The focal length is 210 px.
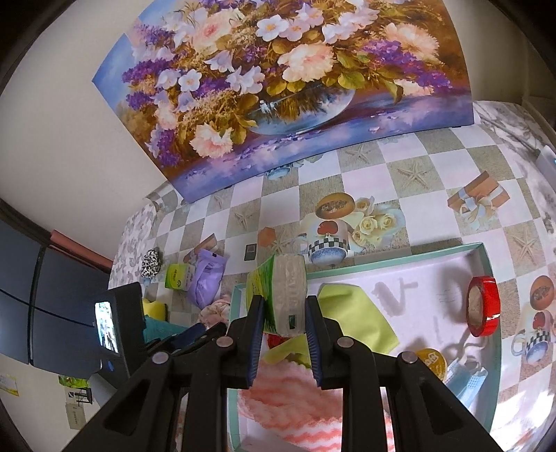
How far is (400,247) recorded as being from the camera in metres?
0.211

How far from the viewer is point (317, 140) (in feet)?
0.986

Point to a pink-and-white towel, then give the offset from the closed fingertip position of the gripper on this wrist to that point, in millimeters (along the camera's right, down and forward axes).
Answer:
[288,389], offset (7, 123, 68)

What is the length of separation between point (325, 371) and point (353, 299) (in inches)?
6.05

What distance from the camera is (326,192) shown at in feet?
0.940

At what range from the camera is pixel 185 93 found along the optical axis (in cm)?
25.4

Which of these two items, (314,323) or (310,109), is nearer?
(314,323)

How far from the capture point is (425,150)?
23.0cm

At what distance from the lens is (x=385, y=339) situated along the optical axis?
0.178 metres

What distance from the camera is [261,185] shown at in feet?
1.174

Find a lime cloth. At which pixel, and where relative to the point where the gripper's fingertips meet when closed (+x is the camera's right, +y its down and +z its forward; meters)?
(351,316), offset (0.069, 0.035, 0.068)

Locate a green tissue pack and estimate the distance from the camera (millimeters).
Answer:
(283, 296), 115 millimeters

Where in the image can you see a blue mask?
(466, 379)

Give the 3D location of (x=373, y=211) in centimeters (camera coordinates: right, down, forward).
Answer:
(11.2, -4.0, 24.2)

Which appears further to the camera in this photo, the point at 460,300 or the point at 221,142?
the point at 221,142

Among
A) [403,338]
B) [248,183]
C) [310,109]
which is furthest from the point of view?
[248,183]

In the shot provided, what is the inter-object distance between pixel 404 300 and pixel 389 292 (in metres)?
0.019

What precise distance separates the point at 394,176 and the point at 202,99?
30.9cm

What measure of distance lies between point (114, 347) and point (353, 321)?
21.7 centimetres

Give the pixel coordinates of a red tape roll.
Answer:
(483,313)

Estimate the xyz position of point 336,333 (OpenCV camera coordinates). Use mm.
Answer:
(23, 38, 84)

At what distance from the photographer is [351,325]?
0.192m

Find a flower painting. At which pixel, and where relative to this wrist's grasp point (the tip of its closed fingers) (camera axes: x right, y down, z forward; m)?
[278, 86], offset (-0.005, -0.259, 0.112)
